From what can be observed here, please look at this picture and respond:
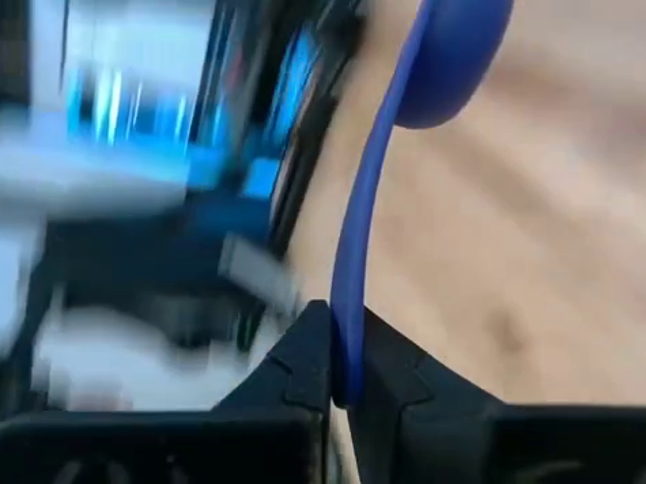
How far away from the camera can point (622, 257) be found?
232 mm

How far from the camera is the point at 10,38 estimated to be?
281.4cm

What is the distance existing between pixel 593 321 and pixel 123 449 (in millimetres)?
262

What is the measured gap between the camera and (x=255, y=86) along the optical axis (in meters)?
0.947

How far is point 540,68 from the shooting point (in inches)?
11.81

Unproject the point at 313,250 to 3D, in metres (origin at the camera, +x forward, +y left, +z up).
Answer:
(0.643, 0.015, -0.013)

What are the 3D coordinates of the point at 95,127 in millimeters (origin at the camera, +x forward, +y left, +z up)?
(3252, 1741, 880)

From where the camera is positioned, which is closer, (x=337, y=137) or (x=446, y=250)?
(x=446, y=250)

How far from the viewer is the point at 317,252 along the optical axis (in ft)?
2.067

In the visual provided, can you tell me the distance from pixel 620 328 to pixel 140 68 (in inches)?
130.04

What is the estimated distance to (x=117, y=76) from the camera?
9.756 feet

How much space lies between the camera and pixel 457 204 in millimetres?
359

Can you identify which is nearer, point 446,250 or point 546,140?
point 546,140

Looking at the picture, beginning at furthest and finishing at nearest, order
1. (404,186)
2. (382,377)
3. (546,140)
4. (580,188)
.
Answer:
(404,186) > (546,140) > (580,188) > (382,377)

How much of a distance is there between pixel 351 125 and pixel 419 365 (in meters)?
0.537

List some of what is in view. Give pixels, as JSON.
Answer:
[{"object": "blue spoon", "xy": [449, 52]}]

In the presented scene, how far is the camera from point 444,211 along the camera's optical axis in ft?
1.228

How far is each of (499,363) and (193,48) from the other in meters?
3.151
